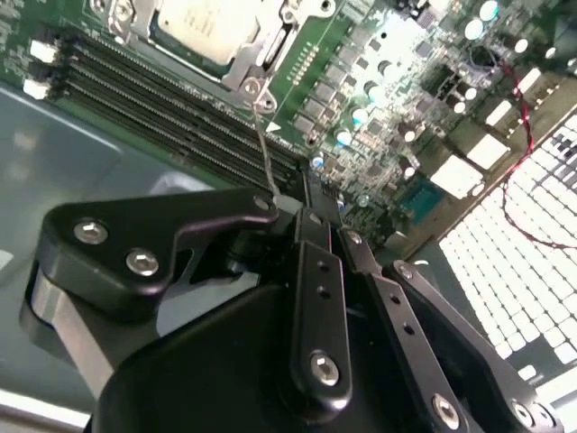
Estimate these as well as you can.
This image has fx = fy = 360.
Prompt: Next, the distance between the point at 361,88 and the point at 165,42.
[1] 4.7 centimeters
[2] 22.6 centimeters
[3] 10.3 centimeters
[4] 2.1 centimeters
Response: 3

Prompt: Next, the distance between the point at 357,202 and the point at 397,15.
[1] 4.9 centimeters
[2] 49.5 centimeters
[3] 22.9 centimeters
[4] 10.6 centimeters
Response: 4

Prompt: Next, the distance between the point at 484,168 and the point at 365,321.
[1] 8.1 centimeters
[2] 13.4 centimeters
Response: 2

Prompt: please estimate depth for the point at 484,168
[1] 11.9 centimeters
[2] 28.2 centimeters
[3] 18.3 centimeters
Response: 3

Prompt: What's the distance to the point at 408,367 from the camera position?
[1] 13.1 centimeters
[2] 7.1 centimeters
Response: 2

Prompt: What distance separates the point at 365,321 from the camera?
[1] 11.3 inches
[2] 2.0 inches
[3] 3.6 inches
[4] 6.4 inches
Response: 3

